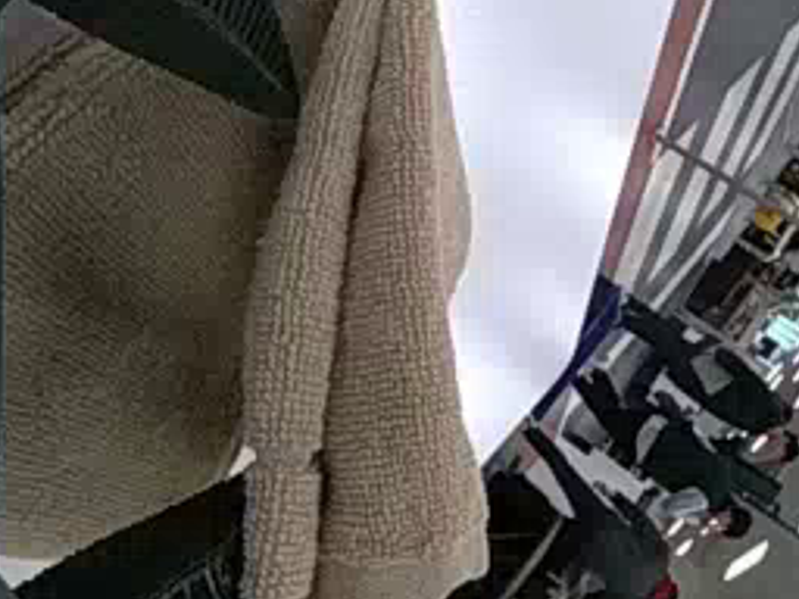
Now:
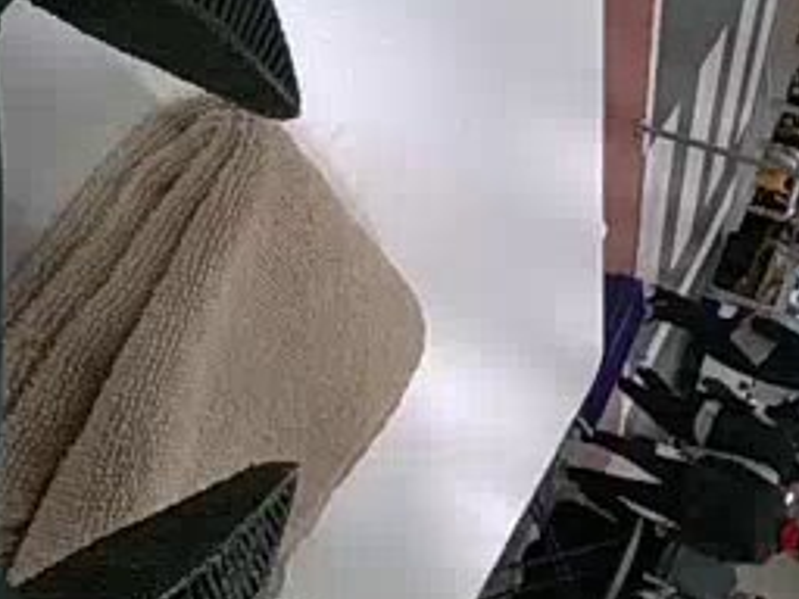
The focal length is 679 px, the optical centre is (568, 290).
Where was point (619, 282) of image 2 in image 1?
[598, 282]
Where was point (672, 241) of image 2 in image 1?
[657, 254]
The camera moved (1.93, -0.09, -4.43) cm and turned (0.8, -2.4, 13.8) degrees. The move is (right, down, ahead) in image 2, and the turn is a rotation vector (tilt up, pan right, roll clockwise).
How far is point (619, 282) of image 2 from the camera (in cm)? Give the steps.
Match in image 1: (598, 282)
Lens distortion: small
With the camera's turn undone = (598, 282) rotated by (-0.8, 2.4, -13.8) degrees = (625, 281)
Parallax in x = 625 - 619 = 6 px, too small to triangulate
Depth by eye ≈ 247.8 cm
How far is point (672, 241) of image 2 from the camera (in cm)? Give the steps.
Match in image 1: (657, 254)
Lens distortion: small
With the camera's turn undone = (657, 254) rotated by (-0.8, 2.4, -13.8) degrees = (676, 240)
Parallax in x = 676 - 672 = 4 px, too small to triangulate
Depth by eye ≈ 534.0 cm
